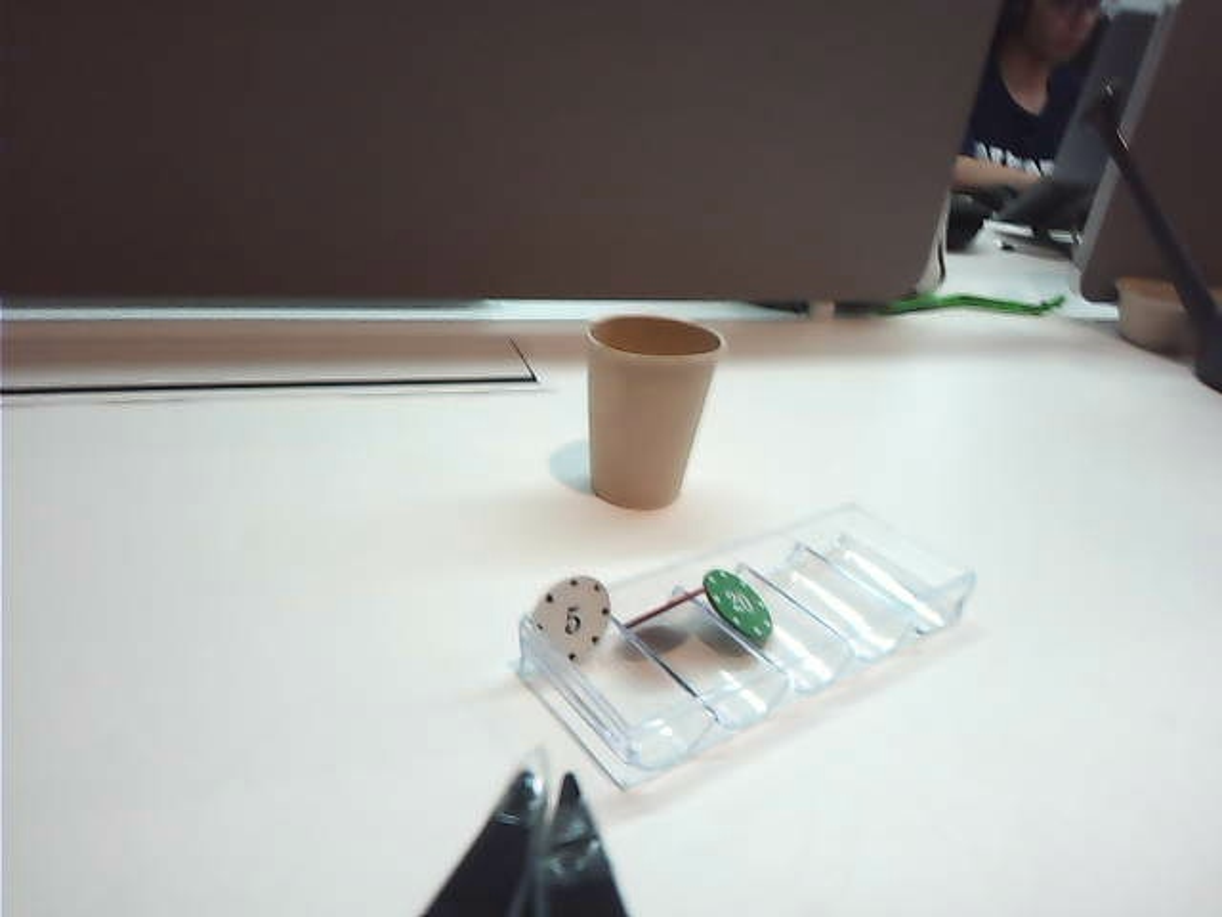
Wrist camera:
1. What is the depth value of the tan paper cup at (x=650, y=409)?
44.2 cm
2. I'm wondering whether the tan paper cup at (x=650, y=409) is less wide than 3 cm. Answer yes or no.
no
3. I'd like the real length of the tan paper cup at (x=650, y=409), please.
10.9 cm
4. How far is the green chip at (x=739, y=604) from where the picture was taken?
37.9 cm
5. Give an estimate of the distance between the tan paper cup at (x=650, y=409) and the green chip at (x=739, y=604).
11.6 cm
